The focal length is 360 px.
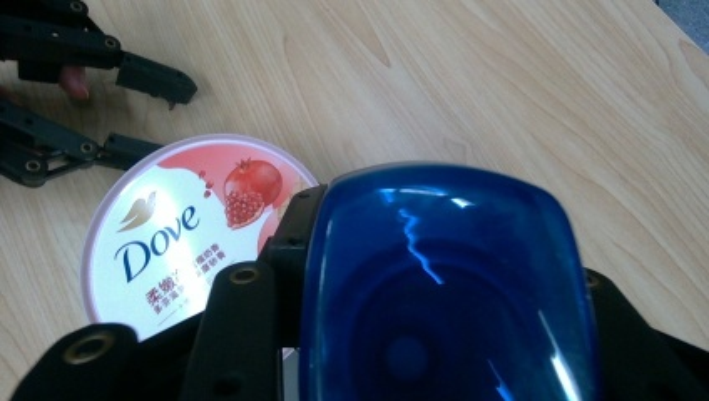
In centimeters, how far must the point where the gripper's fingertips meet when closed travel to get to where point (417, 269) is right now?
4.6

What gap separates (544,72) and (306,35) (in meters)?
0.164

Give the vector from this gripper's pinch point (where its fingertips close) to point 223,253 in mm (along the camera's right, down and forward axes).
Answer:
(-58, 13, 23)

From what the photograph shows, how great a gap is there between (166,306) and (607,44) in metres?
0.310

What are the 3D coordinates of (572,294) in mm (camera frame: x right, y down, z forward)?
(37, 16, 61)

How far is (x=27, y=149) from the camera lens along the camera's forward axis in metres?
0.163

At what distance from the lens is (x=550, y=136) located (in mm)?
231

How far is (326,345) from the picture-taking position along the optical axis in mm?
63

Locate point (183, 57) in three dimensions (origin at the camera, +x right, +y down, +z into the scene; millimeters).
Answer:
(-117, -97, 247)

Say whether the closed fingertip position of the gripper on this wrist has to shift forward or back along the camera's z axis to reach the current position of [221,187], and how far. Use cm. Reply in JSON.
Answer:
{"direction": "forward", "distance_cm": 3.0}

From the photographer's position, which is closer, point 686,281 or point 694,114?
point 686,281

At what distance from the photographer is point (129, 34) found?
252 millimetres

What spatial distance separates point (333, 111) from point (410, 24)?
3.43 inches

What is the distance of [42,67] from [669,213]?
1.215ft

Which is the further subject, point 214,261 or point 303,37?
point 303,37

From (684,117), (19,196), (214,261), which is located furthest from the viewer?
(684,117)

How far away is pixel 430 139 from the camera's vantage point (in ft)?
0.753

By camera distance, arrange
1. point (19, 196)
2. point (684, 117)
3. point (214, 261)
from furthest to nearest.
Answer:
1. point (684, 117)
2. point (19, 196)
3. point (214, 261)

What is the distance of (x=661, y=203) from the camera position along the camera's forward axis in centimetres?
21.9

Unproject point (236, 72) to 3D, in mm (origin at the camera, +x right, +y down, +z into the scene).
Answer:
(-79, -86, 244)

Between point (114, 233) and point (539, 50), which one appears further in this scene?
point (539, 50)

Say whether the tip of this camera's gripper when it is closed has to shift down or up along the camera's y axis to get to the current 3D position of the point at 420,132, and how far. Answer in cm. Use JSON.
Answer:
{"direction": "up", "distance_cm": 4.9}

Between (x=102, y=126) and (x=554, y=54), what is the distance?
304 mm

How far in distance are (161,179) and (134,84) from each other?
0.342ft

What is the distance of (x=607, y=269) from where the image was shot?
0.207m

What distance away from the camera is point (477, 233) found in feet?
0.219

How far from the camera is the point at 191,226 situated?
138 millimetres
